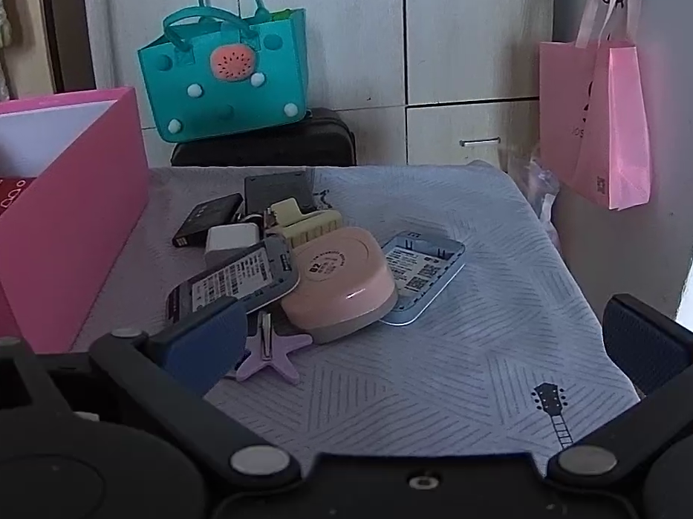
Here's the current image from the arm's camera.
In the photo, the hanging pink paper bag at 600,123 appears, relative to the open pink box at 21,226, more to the right.
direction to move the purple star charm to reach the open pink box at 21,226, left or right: left
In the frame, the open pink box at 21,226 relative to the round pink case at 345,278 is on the left.
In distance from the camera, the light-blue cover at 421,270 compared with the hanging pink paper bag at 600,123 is closer.
